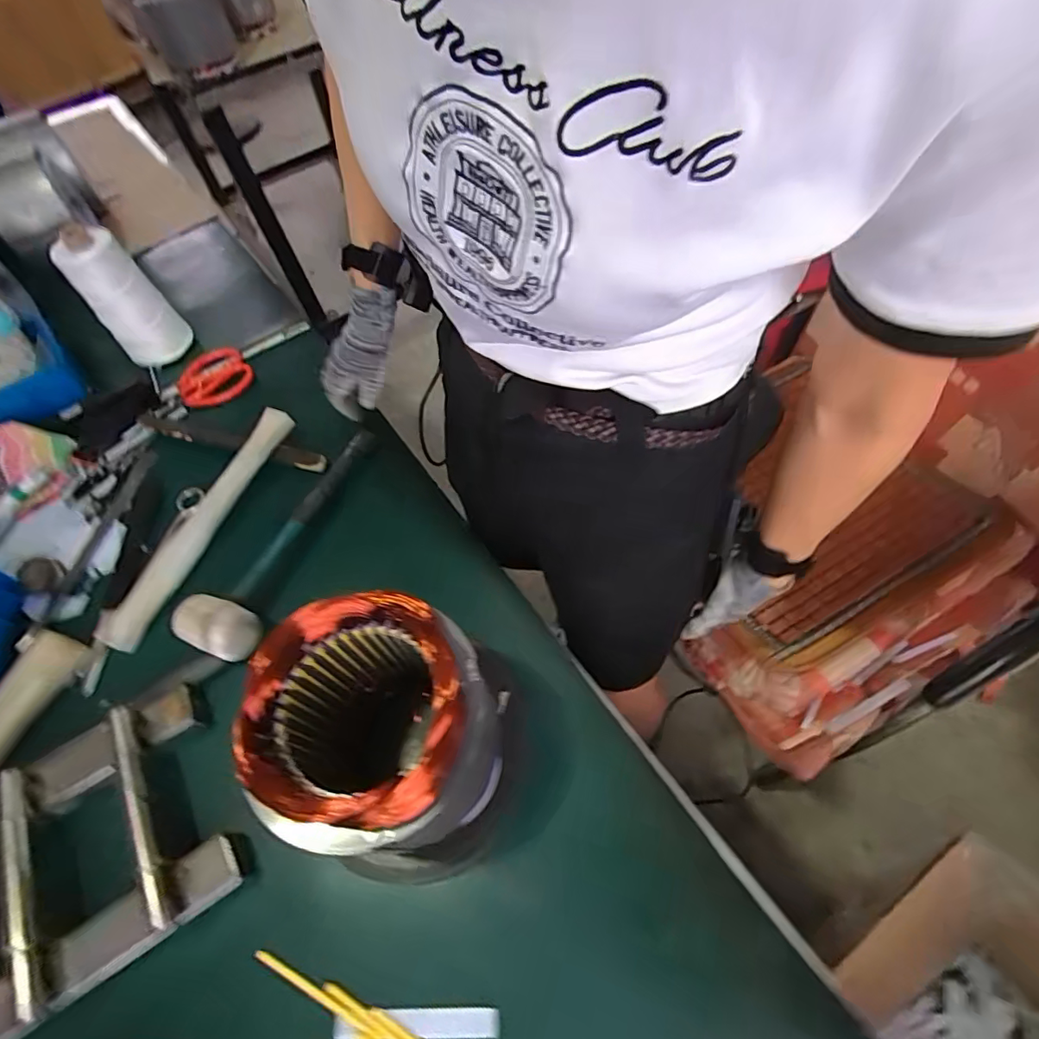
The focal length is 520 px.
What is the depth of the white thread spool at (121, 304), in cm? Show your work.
Edge pixels: (65, 225), (177, 361)
True size ≈ 24.3 cm
Apparent size = √((177 − 65)² + (361 − 225)²) = 176 px
Distance = focal length × true size / apparent size = 520 × 24.3 / 176 = 71.8 cm
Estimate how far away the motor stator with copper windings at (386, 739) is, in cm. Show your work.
Edge pixels: (233, 722), (502, 722)
True size ≈ 19.2 cm
Apparent size = 502 − 233 = 269 px
Distance = focal length × true size / apparent size = 520 × 19.2 / 269 = 37.1 cm
